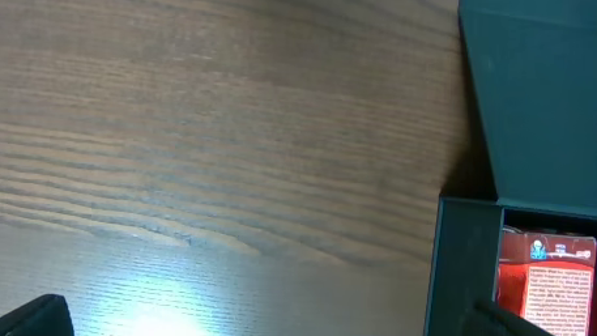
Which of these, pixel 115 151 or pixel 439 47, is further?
pixel 439 47

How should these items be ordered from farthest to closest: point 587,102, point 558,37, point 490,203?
point 558,37, point 587,102, point 490,203

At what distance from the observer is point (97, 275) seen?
0.331m

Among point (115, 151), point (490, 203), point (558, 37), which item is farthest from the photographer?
point (558, 37)

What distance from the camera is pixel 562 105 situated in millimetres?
349

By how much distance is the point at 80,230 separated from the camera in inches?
12.94

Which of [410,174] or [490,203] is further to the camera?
[410,174]

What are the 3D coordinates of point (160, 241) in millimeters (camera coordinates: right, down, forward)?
(-114, 60, 339)

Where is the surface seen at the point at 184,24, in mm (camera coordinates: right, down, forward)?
(-94, -119, 344)

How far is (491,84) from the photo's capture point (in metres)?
0.346

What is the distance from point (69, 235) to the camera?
0.327 m

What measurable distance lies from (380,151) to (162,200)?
0.188m

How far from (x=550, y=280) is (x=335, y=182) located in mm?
166

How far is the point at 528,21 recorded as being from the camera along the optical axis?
1.270 feet

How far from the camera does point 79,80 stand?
0.329 meters

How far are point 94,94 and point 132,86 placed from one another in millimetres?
31

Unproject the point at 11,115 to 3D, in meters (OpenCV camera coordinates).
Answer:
(-0.231, -0.042, 0.320)

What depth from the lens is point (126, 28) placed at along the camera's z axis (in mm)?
336

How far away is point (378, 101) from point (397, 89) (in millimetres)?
20

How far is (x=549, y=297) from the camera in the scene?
0.298 m

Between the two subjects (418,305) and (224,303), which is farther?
(418,305)

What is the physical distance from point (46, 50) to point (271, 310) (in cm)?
28.2
